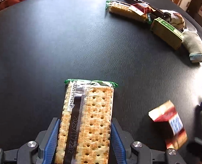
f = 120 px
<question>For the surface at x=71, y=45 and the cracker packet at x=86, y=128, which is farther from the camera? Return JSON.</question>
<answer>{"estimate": "surface at x=71, y=45"}</answer>
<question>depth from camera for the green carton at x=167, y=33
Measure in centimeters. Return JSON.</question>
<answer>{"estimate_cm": 21.3}</answer>
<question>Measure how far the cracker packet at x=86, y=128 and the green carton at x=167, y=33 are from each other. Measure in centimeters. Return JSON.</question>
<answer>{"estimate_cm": 23.4}</answer>
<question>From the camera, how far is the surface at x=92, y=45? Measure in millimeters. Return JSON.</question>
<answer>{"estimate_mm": 185}</answer>
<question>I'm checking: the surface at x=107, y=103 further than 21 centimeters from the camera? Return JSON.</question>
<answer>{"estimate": false}</answer>
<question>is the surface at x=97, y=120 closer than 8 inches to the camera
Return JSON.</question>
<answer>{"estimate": true}</answer>
